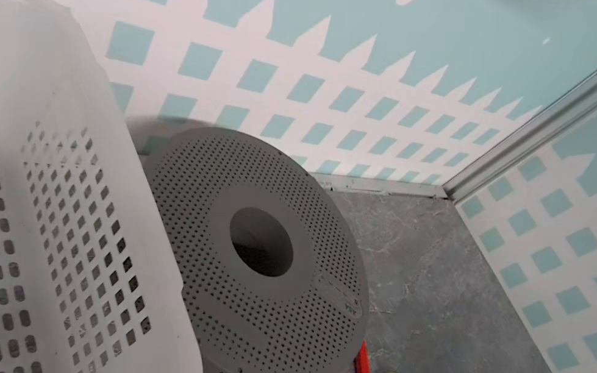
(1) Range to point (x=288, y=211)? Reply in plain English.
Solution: The camera sees point (x=288, y=211) at a depth of 0.337 metres.
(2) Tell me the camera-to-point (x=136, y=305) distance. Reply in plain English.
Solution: Looking through the camera, point (x=136, y=305) is about 0.190 metres away.
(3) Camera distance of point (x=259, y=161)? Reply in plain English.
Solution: The distance from the camera to point (x=259, y=161) is 0.351 metres.
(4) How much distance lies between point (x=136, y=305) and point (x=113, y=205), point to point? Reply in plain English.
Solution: A string stretched from point (x=136, y=305) to point (x=113, y=205) would measure 0.053 metres.
